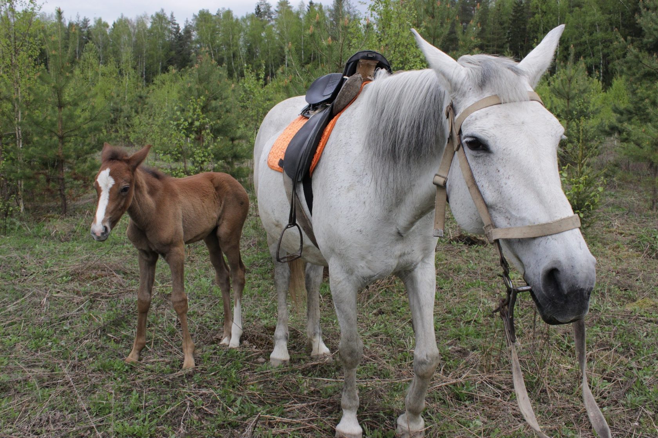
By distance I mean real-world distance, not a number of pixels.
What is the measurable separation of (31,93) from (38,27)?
63.2 inches

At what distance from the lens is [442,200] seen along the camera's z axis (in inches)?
68.3

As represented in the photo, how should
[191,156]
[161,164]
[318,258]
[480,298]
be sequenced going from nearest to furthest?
[318,258] → [480,298] → [191,156] → [161,164]

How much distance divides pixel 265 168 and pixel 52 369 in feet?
7.35

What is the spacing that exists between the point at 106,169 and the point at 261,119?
6.71 metres

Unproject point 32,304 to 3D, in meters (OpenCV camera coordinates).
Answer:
(-3.03, 0.87, 4.40)

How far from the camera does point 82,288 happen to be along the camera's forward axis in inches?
188

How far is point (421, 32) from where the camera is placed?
367 inches

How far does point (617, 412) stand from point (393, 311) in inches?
81.0

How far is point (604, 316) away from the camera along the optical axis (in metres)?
3.92

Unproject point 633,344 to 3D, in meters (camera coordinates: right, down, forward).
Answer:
(2.45, 1.01, 3.47)

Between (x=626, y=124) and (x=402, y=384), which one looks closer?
(x=402, y=384)

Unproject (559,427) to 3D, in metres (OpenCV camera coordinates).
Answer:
(1.37, 1.24, 2.55)

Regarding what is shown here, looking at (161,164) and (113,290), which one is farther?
(161,164)

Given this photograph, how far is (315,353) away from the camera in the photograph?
365cm

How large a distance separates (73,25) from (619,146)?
39.5 ft

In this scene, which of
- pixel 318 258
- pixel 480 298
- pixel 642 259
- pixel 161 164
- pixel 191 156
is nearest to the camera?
pixel 318 258

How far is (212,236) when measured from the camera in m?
4.16

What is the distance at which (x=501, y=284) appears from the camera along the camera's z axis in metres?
4.84

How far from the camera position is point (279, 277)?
148 inches

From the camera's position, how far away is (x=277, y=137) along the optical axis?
3.35 meters

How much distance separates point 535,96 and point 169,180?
10.6ft

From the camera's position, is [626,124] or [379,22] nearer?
[379,22]
